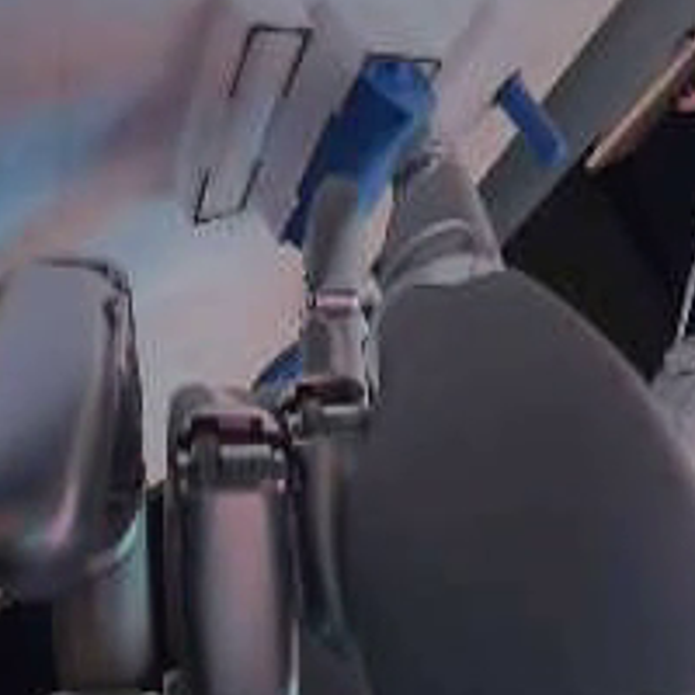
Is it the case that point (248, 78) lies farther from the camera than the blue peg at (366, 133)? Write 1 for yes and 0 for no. 0
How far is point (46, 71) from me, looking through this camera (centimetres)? around 7.7 cm
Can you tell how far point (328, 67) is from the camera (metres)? around 0.111 m
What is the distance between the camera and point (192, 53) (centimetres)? around 10.0 cm
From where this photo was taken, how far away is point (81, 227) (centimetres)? around 11.5 cm
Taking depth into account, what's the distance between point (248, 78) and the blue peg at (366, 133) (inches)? around 1.4 in
